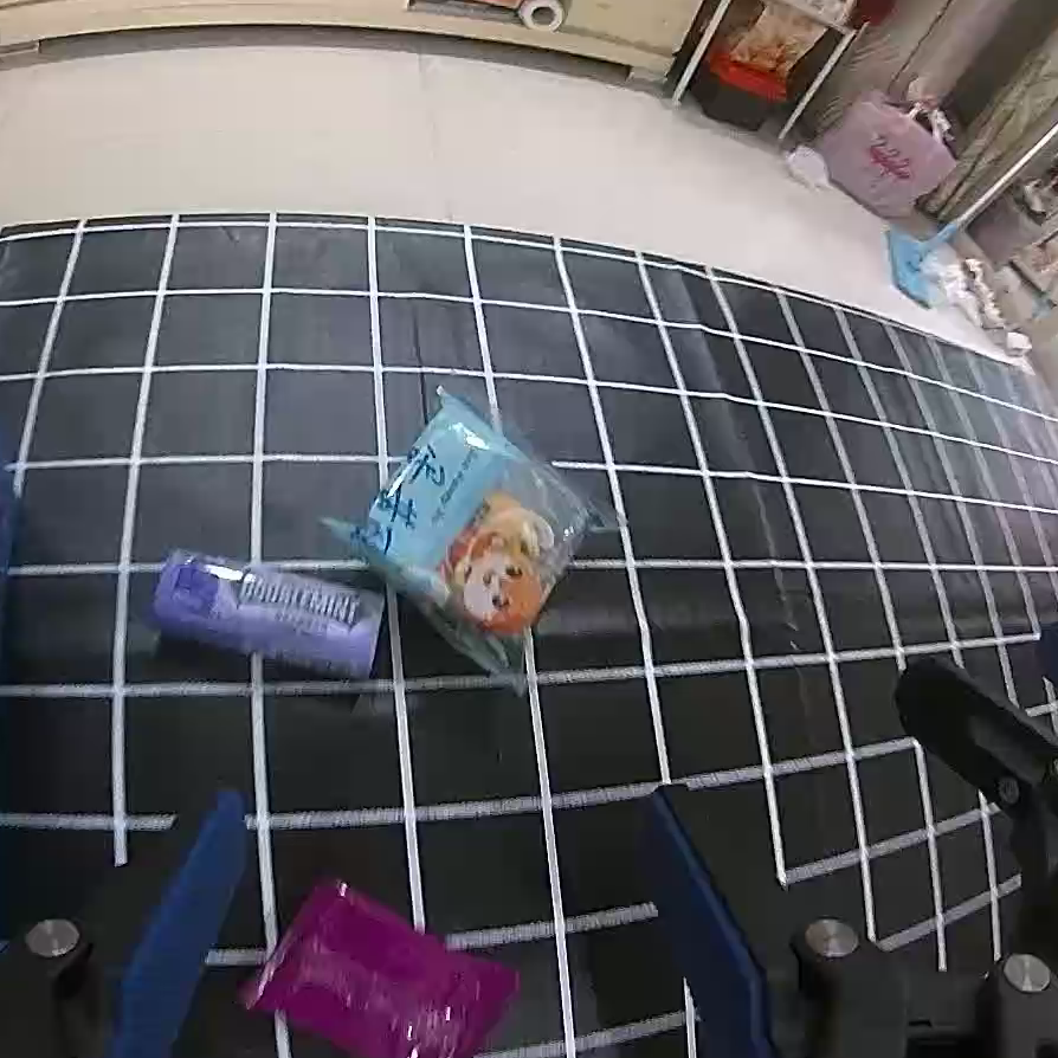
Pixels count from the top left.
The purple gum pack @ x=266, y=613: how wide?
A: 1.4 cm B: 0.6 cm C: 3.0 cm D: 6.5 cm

C

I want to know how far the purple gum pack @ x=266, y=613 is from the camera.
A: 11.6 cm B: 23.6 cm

B

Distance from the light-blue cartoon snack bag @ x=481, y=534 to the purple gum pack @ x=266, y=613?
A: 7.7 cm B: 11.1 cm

A

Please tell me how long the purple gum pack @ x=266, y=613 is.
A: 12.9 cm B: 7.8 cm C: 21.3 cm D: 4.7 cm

B

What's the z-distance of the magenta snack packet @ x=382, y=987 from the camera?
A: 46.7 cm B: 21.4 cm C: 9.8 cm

B

